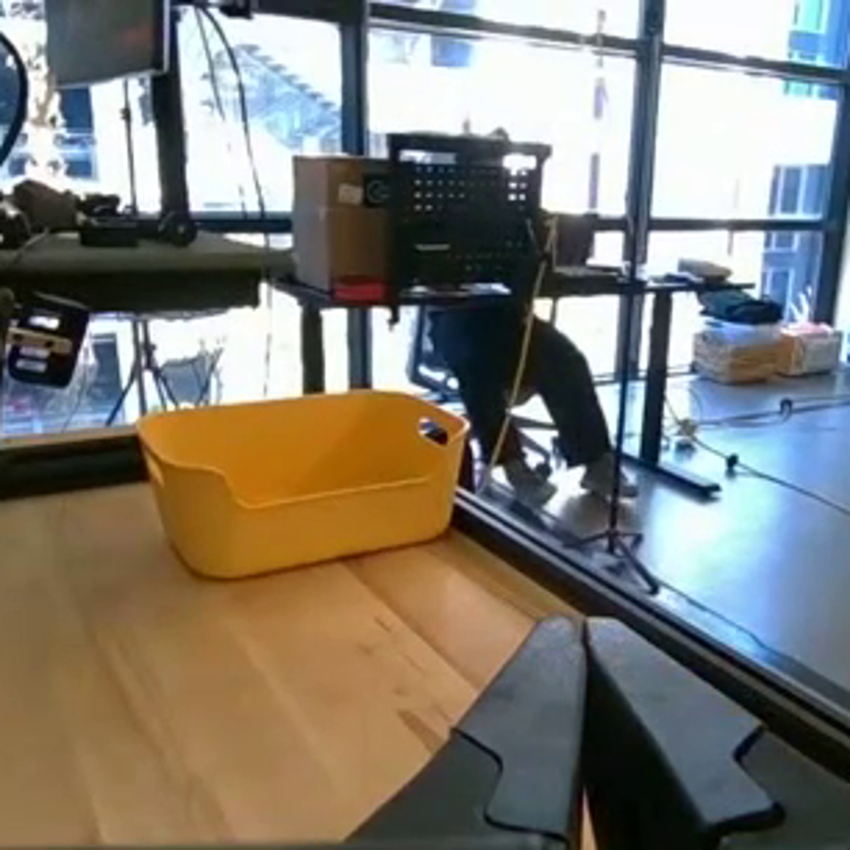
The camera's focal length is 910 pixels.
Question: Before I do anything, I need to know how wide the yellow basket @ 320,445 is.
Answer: 18.7 centimetres.

